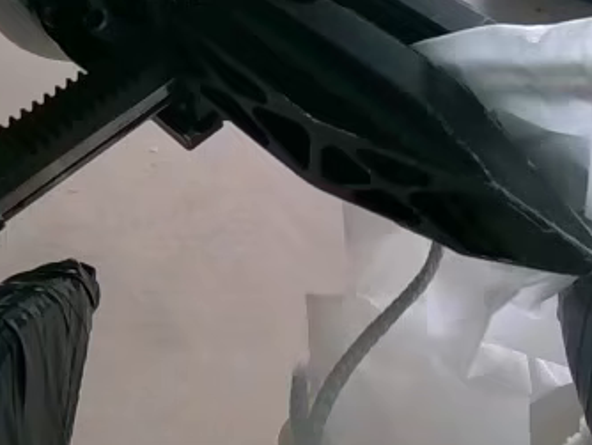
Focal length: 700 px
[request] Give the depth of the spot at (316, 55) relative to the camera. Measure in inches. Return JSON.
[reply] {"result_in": 3.9}
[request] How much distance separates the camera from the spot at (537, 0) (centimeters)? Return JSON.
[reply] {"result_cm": 40.1}
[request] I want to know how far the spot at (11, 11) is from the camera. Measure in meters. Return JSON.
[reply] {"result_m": 0.124}
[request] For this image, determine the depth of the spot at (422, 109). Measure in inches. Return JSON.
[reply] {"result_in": 3.7}
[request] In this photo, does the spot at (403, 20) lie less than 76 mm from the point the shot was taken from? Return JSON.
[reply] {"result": false}
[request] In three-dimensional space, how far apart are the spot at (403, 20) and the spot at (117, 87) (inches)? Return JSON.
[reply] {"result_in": 1.9}
